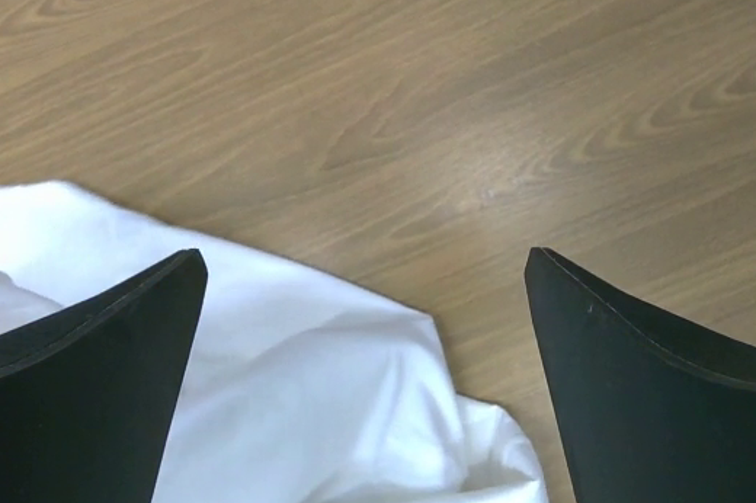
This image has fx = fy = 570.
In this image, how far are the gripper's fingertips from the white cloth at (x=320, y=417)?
about 21.5cm
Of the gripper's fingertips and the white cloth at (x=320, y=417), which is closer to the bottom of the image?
the white cloth at (x=320, y=417)
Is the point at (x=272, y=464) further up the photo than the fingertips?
no
